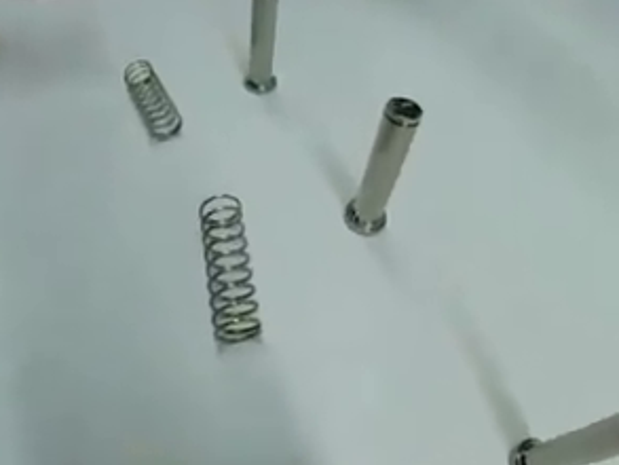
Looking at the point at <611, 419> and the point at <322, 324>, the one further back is the point at <322, 324>.
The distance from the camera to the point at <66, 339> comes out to 13 centimetres.
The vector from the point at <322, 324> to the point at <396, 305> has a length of 3 centimetres.
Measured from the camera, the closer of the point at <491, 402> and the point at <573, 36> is the point at <491, 402>.
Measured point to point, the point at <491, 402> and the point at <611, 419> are 5 centimetres apart.
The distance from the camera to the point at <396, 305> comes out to 16 centimetres.
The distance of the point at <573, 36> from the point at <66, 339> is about 48 centimetres.
